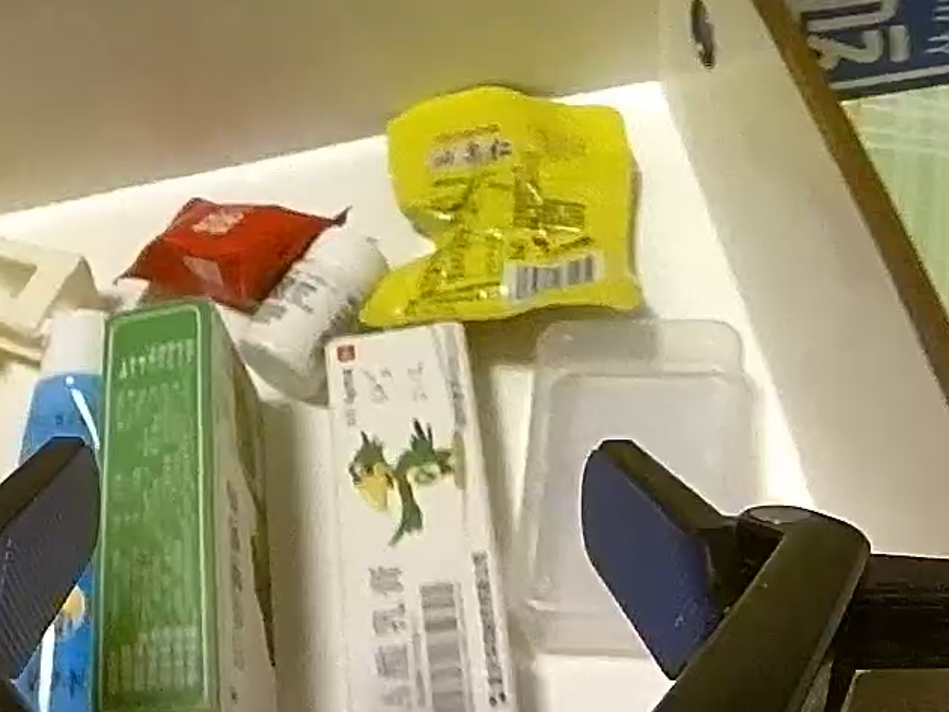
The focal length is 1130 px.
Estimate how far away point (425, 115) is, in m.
0.377
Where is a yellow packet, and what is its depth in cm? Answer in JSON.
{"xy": [523, 191], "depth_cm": 34.0}
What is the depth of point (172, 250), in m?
0.351
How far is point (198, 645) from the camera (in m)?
0.231
